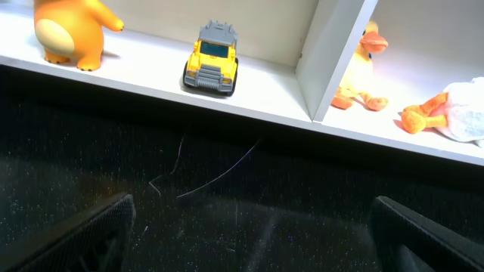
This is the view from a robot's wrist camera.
Estimate the truck's real width, not how big it looks in the image. In centimeters, please. Roughly is fine. Say it as you would aloud.

five centimetres

Give me a length estimate for the truck. In centimeters, please. Roughly is fine. Say it as you would aloud.

eight centimetres

Find the distance between the truck and the camera. In centimeters, please. Roughly is fine. Say it as you would aloud.

twenty-seven centimetres

